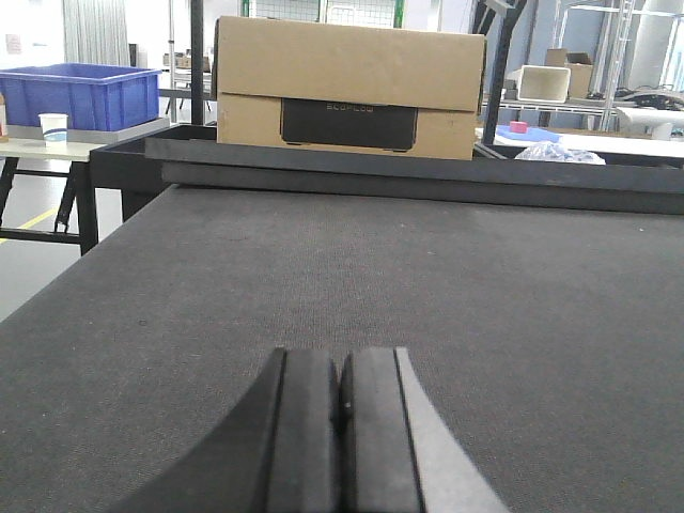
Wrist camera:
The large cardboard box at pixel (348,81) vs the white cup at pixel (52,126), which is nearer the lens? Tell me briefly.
Looks like the large cardboard box.
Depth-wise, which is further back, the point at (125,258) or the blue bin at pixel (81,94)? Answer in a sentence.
It's the blue bin at pixel (81,94).
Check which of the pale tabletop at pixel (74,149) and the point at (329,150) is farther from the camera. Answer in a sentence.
It would be the pale tabletop at pixel (74,149).
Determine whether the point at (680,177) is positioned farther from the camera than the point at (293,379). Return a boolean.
true
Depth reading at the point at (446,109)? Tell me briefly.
Maybe 91.3 cm.
